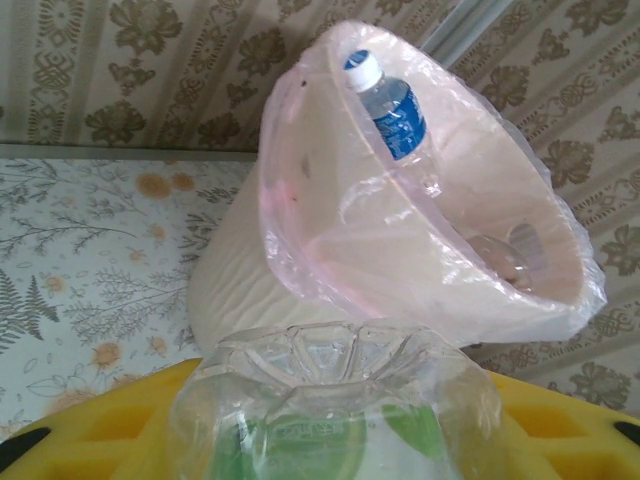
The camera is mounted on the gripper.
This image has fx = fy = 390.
The distance from the camera to the blue-label bottle near [395, 112] is 13 inches.
Comparing point [307, 38] and point [90, 101], the more distant object is point [307, 38].
The depth of point [501, 233] exceeds that of point [496, 313] by 7 inches.
From where the picture was taken, point [603, 114] is about 19 inches away.
Straight-line distance, point [496, 313] to the blue-label bottle near [395, 112]: 7 inches.
